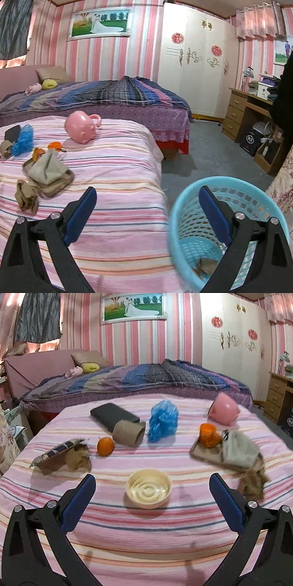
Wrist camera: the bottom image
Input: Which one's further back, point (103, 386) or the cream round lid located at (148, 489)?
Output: point (103, 386)
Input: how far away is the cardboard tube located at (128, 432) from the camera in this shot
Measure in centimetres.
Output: 26.4 centimetres
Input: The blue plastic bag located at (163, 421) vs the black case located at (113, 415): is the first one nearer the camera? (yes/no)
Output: yes
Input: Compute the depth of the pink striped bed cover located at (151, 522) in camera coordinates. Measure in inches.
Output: 5.7 inches
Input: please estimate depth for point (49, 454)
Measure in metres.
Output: 0.176 metres
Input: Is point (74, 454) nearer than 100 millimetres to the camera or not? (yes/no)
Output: no
